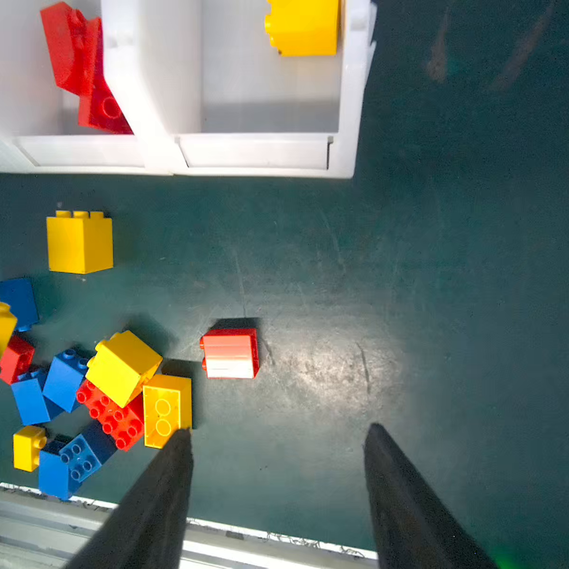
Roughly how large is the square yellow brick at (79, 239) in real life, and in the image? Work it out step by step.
True span ≈ 4.4 cm
Endpoints: (79, 211), (80, 273)
Span in the image = √((80 − 79)² + (273 − 211)²) = 62 px
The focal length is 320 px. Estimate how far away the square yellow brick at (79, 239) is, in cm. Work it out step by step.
Distance = focal length × true span ÷ span in the image = 320 × 4.4 ÷ 62 = 22.7 cm
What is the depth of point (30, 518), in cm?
32.2
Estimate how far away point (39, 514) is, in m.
0.316
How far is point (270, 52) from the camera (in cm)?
21.9
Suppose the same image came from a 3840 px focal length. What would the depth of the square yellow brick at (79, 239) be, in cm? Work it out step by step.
Distance = focal length × true span ÷ span in the image = 3840 × 4.4 ÷ 62 = 272.5 cm
